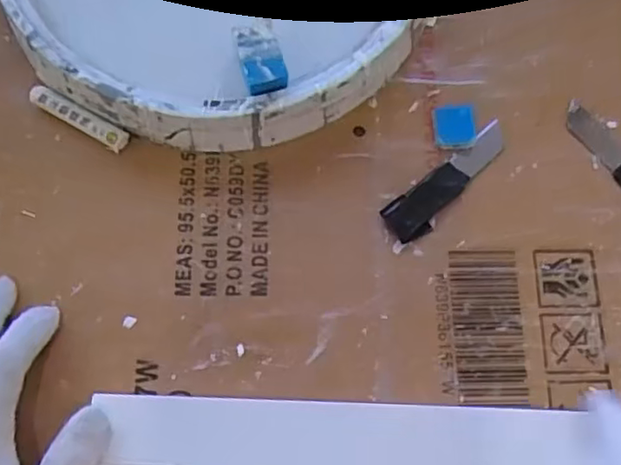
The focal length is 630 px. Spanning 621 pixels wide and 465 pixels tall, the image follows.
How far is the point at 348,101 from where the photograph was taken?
39.4 centimetres

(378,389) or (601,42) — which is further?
(601,42)

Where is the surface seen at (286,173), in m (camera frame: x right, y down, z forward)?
(-0.015, -0.037, 0.395)

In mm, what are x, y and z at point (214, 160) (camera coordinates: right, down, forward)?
(-60, -45, 396)

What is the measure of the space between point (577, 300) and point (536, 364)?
48 mm

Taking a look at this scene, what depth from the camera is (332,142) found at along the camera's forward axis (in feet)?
1.316

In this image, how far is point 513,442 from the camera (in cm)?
34.9

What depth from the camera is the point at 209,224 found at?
38.7 cm

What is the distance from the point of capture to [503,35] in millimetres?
420

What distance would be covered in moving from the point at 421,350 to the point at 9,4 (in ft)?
1.047

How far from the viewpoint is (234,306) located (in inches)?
14.82

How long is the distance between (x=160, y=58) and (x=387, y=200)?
16.7 cm

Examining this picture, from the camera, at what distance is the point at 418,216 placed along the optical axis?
1.272 ft

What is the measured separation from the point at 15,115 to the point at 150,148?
3.40 inches

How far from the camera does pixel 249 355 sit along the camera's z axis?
370 millimetres

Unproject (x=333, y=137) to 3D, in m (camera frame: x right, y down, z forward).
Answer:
(0.015, -0.061, 0.402)

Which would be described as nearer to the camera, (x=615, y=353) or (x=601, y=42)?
(x=615, y=353)

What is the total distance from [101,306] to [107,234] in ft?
0.144

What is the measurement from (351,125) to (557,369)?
194 mm

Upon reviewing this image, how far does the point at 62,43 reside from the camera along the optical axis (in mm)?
375
